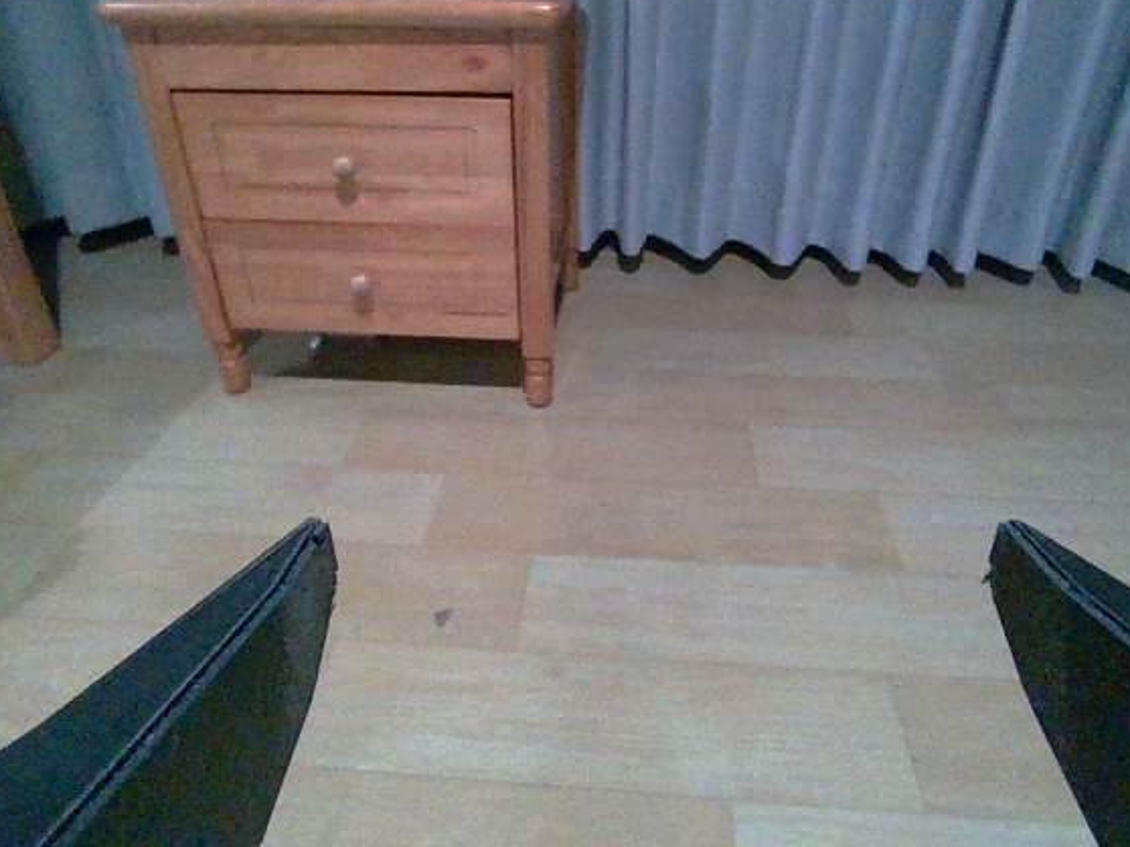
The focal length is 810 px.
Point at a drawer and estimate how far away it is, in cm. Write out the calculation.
Pixel: (270, 157)
Edges: (187, 154), (511, 162)
Size in the image = √((511 - 187)² + (162 - 154)²) = 324 px
True size ≈ 37.4 cm
Distance from the camera = focal length · true size / size in the image = 810 · 37.4 / 324 = 93.5 cm
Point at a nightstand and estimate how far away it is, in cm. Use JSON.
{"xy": [363, 132], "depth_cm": 89.0}
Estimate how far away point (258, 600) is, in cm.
8.3
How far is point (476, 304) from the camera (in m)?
0.99
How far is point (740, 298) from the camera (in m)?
1.37
